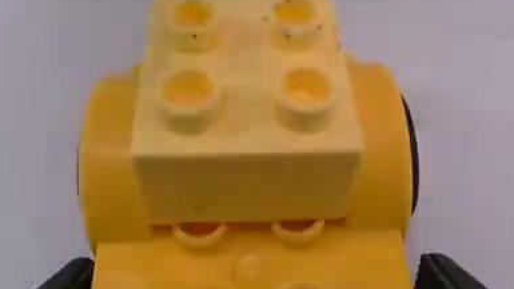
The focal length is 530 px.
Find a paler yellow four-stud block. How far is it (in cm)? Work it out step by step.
Location: (244, 130)
Opposite edges: (136, 109), (354, 105)
Apparent size = sqrt((354 - 136)^2 + (109 - 105)^2) = 218 px
True size: about 3.3 cm
Distance = focal length * true size / apparent size = 530 * 3.3 / 218 = 8.0 cm
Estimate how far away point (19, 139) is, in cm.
12.3
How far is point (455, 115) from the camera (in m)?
0.124
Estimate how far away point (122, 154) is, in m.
0.085
